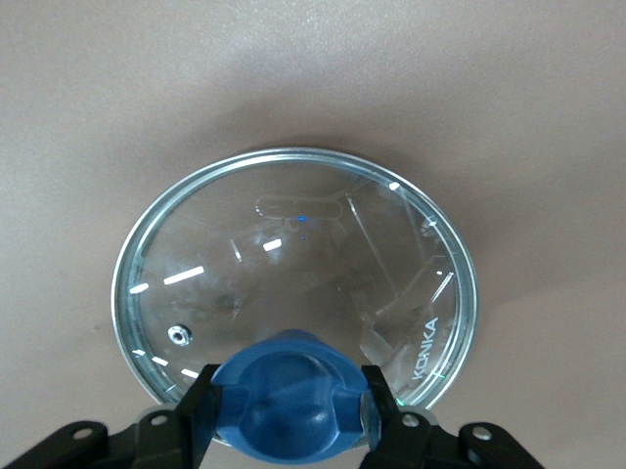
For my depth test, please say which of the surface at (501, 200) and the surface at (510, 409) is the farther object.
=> The surface at (510, 409)
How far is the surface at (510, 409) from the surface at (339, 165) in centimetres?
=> 17.2 cm
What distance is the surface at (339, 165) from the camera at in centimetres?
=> 15.9 cm
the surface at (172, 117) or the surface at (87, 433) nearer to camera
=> The surface at (87, 433)
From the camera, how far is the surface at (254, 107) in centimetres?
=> 14.9 cm
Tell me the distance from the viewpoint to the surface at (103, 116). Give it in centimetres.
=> 14.9 cm
